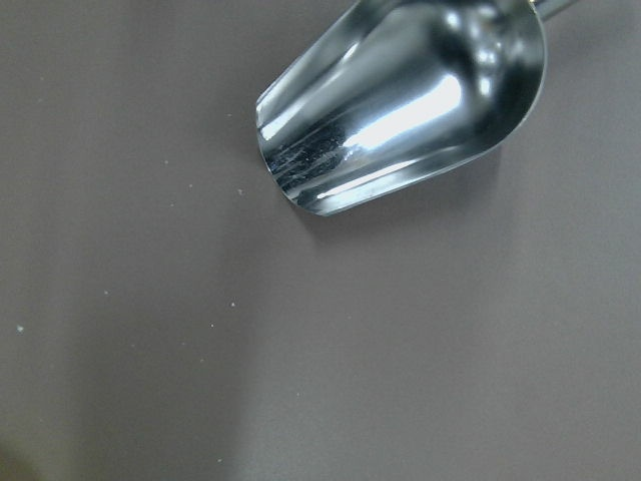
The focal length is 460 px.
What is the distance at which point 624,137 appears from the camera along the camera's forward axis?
0.262m

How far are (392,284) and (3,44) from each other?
0.830 ft

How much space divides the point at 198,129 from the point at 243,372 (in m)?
0.137

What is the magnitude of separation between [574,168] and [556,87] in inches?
1.85

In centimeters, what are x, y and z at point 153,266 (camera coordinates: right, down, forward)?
(-9.3, 1.5, 25.6)

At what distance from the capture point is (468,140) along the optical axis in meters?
0.231

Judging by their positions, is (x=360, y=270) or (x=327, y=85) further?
(x=360, y=270)

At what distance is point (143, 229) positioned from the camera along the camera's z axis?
0.839 ft

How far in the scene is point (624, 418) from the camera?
0.854ft

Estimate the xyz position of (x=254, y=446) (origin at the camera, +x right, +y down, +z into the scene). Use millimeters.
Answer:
(-37, 115, 256)

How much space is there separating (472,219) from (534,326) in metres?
0.069

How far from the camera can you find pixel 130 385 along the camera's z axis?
25.5cm

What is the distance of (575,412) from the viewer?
0.260 meters

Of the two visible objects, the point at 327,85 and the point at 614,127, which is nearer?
the point at 327,85

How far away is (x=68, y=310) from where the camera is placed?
0.254m

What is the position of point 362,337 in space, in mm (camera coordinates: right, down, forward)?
(22, 55, 258)

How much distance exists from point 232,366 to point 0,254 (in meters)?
0.142

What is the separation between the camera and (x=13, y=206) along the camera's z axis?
0.254 m

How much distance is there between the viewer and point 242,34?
25.8 centimetres

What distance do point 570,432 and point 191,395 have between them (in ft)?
0.698

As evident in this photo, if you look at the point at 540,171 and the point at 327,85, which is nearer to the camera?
the point at 327,85
